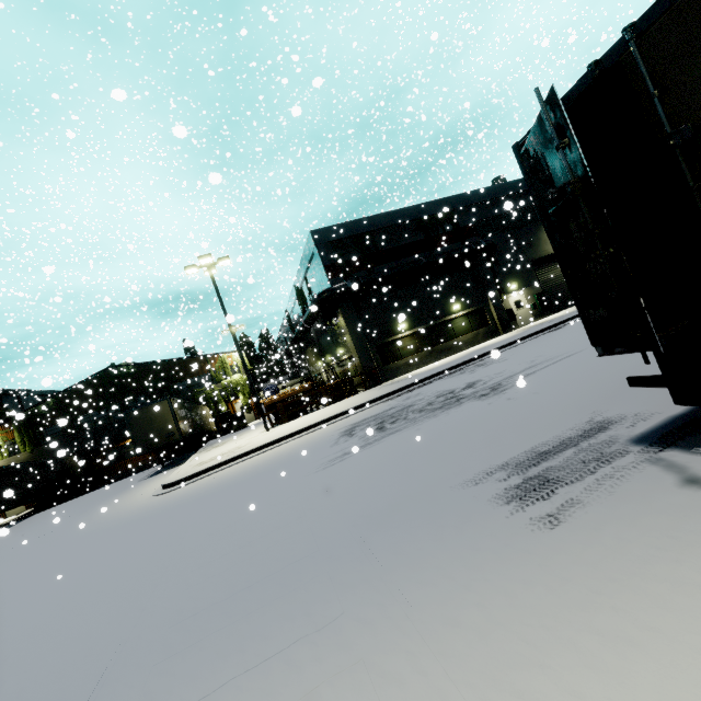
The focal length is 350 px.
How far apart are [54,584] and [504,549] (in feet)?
30.0

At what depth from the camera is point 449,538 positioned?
375 centimetres

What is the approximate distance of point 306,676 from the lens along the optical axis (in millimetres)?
2680

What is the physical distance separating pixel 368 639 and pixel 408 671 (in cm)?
49

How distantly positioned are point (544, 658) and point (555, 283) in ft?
102

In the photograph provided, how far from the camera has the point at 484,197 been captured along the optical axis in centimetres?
2673

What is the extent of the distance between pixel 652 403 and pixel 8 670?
9459mm

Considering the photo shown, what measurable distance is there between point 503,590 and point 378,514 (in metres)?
2.33

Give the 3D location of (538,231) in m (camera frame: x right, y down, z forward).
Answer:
(14.97, -9.47, 27.94)

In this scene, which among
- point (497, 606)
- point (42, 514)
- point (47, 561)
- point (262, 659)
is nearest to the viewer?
point (497, 606)

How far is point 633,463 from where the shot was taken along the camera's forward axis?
3834 mm

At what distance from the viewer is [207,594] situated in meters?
4.48

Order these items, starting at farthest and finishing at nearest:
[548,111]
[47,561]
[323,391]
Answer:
[323,391], [47,561], [548,111]

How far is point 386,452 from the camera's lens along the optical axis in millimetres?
7773

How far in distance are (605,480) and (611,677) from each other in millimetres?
2259

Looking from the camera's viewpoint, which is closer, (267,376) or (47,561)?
(47,561)

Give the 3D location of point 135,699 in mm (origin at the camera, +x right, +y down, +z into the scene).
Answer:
(-1907, 3091, 3105)

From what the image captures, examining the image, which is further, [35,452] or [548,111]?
[35,452]

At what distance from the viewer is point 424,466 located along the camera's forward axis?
6125mm

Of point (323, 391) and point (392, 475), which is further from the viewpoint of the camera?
point (323, 391)

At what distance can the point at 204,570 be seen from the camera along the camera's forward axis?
5277mm

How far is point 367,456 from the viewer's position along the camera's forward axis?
26.4 ft

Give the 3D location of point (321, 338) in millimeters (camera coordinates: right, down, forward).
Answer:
(-2610, -1034, 31516)
